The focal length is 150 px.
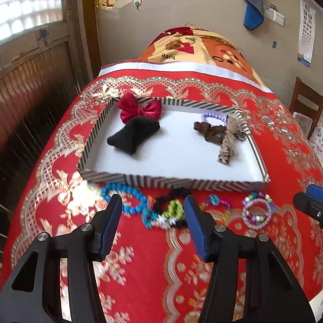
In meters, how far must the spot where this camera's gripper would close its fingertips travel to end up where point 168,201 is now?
0.10

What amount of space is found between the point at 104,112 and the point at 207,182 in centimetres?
26.0

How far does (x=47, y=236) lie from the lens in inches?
2.35

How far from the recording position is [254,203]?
22.1 centimetres

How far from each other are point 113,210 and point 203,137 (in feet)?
0.91

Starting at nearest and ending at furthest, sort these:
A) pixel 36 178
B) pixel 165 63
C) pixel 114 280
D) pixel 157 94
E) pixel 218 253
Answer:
pixel 218 253
pixel 114 280
pixel 36 178
pixel 157 94
pixel 165 63

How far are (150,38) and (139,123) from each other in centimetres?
64.8

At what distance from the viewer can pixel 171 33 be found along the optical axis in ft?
1.82

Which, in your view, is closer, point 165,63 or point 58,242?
point 58,242

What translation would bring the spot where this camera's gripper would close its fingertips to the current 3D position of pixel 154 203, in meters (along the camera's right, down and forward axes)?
(-0.002, 0.024, 0.081)

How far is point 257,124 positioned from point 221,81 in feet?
0.65

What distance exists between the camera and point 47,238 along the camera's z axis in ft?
0.19

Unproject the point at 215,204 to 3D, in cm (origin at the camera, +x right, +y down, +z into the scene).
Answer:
(8.4, 6.6, 22.2)

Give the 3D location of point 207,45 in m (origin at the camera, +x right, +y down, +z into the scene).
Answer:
(0.228, -0.554, 0.556)

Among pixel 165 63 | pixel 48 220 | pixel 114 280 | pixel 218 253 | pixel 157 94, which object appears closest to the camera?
pixel 218 253

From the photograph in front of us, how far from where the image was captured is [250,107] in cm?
44.2

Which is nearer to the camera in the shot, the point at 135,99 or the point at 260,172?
the point at 260,172

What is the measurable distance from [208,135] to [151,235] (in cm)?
22.4

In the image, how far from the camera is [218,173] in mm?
269

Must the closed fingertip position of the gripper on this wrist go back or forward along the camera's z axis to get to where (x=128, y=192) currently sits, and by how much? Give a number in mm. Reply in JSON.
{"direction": "forward", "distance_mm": 106}

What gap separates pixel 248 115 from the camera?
1.353 ft

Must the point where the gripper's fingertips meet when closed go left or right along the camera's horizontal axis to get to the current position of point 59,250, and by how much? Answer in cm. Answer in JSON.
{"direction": "left", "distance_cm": 4.6}

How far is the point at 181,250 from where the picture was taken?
0.19m

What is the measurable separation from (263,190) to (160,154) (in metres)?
0.22

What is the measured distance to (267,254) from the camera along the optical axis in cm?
5.4

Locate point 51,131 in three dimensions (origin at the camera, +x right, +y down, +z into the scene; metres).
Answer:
(-0.406, -0.113, 0.455)

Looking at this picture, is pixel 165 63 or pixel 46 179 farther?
pixel 165 63
